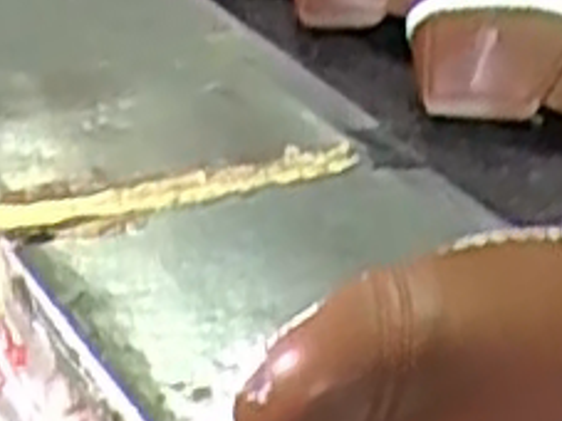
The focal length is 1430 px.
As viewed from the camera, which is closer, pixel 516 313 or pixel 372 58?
pixel 516 313

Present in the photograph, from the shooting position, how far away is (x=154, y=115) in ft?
2.358

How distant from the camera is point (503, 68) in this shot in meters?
0.779

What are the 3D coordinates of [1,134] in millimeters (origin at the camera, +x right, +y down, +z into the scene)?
(-131, -36, 666)

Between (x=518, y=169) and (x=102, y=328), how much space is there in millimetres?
304

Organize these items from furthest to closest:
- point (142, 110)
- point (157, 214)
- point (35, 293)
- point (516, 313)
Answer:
point (142, 110)
point (157, 214)
point (35, 293)
point (516, 313)

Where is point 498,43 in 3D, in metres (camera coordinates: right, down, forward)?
(0.117, -0.090, 0.784)

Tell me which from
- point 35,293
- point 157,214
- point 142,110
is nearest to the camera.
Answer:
point 35,293

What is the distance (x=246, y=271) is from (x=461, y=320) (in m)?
0.181

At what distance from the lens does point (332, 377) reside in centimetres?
40.9

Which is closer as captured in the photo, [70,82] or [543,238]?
[543,238]

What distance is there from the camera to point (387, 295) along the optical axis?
0.417 meters

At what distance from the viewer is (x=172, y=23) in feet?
2.502

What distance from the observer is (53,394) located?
521mm

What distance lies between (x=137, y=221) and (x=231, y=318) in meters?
0.085

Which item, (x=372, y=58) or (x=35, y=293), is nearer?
(x=35, y=293)

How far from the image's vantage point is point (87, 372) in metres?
0.519

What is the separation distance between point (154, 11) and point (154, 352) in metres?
0.282

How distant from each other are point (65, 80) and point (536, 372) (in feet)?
1.217

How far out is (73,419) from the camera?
1.674 feet

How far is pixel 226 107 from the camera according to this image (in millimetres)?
735

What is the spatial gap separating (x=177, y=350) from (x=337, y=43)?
0.369 metres

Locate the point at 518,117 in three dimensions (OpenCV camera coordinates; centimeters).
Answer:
(12.8, -5.0, 78.2)
